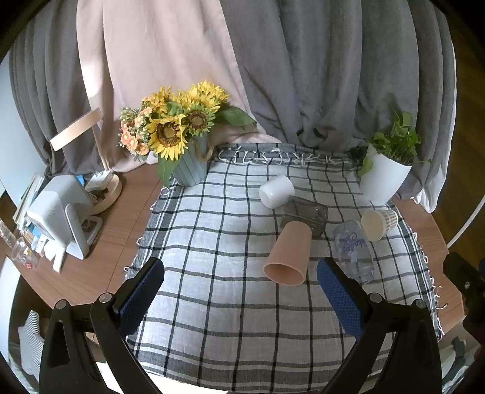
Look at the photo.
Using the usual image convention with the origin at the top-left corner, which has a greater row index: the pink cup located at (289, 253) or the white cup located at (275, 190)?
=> The pink cup.
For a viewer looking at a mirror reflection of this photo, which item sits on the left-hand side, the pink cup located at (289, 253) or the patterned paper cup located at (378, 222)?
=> The patterned paper cup.
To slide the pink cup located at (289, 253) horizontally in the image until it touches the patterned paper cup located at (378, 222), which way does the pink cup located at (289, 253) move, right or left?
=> Right.
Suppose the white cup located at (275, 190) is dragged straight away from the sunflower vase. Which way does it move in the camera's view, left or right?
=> Right.
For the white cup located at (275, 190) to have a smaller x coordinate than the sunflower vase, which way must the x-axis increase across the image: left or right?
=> Left.
